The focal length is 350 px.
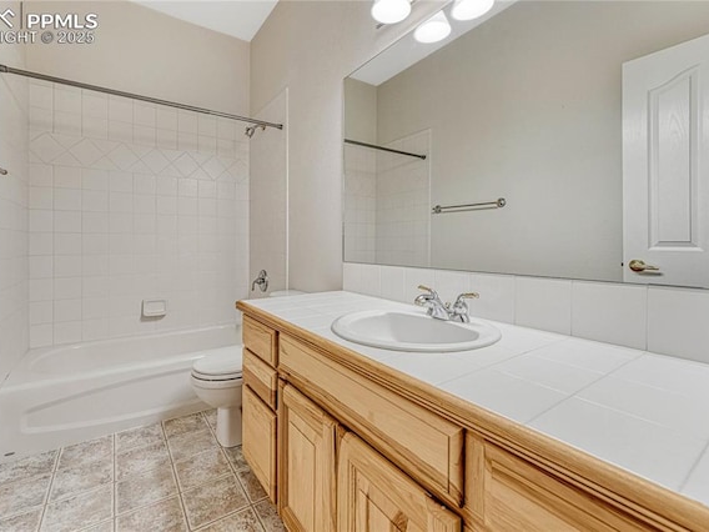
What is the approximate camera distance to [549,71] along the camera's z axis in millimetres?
1023

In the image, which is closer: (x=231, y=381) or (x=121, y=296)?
(x=231, y=381)

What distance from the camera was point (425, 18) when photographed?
53.6 inches

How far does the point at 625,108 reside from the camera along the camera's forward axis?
0.88 meters

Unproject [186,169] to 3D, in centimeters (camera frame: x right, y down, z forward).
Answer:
(-132, -76, 269)

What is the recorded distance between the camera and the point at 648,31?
2.77 feet

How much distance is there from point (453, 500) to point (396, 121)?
1416 mm

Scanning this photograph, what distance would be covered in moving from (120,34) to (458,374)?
3107 millimetres

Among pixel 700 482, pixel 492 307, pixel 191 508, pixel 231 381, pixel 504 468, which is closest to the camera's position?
pixel 700 482

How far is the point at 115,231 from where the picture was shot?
243 cm

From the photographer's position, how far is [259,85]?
2.77m

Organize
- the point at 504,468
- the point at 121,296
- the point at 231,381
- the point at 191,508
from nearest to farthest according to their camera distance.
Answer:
the point at 504,468 → the point at 191,508 → the point at 231,381 → the point at 121,296

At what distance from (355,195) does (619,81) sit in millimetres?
1090

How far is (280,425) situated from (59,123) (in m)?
2.49

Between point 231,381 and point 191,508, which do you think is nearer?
point 191,508

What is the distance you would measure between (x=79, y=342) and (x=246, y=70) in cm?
246

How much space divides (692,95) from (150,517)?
80.9 inches

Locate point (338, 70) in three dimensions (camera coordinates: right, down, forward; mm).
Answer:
(-84, -1013, 1812)

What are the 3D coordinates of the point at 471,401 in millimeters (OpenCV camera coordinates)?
(180, 211, 552)

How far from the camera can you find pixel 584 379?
654 millimetres

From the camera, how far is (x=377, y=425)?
74 centimetres

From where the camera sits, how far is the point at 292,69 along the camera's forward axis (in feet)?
7.35

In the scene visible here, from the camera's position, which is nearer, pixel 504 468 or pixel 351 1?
pixel 504 468
